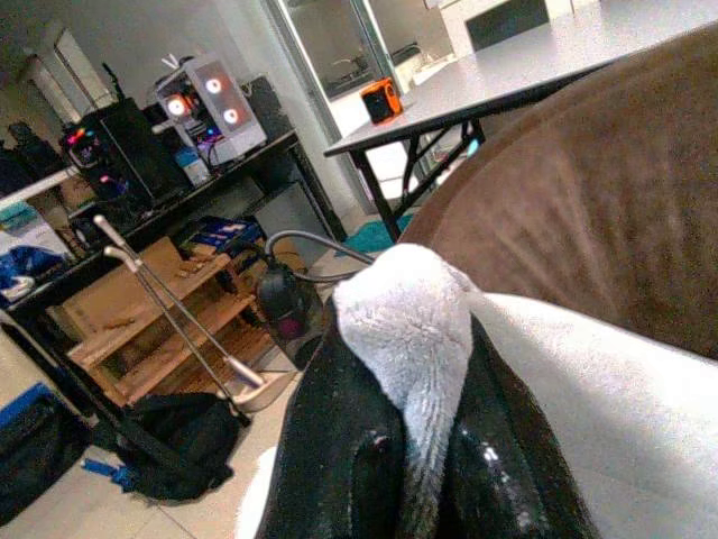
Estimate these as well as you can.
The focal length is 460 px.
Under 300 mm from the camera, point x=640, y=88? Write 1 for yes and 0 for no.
0

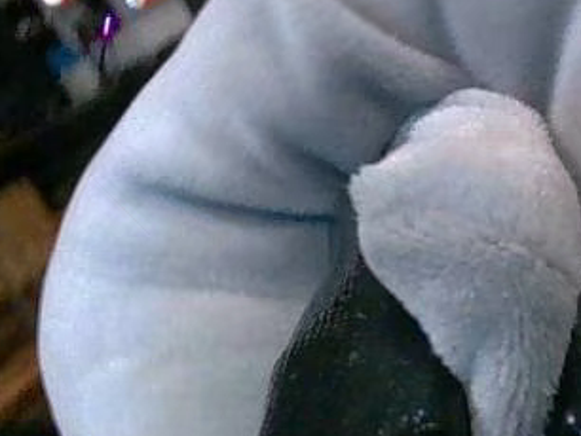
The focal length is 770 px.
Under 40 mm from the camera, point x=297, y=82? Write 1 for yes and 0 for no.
0

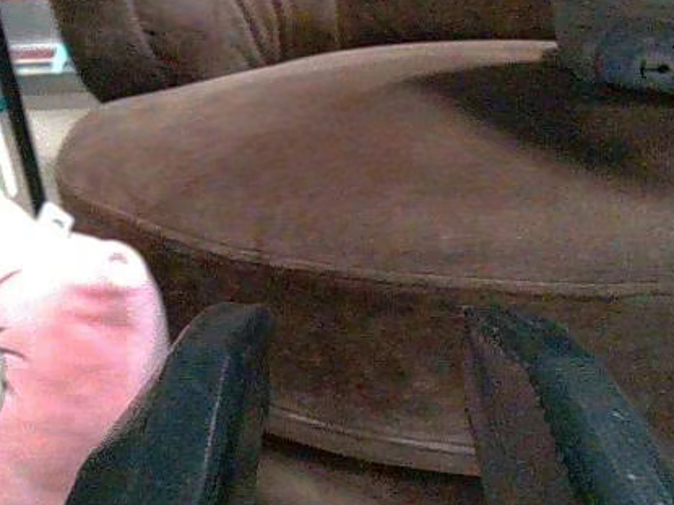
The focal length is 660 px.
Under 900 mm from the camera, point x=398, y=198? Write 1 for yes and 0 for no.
1

